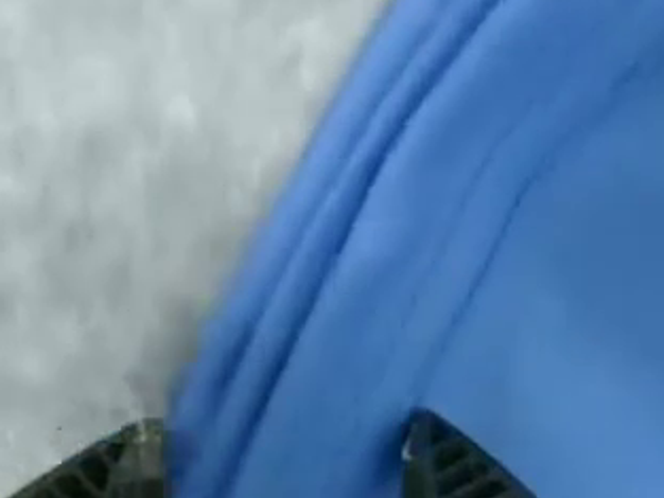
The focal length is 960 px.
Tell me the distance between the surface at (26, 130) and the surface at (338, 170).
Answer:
I'd say 4 centimeters.
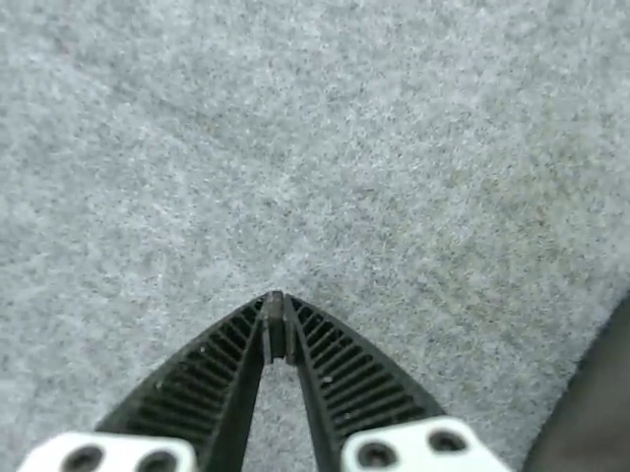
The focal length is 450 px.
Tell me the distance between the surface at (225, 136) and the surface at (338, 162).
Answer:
I'd say 4 centimeters.
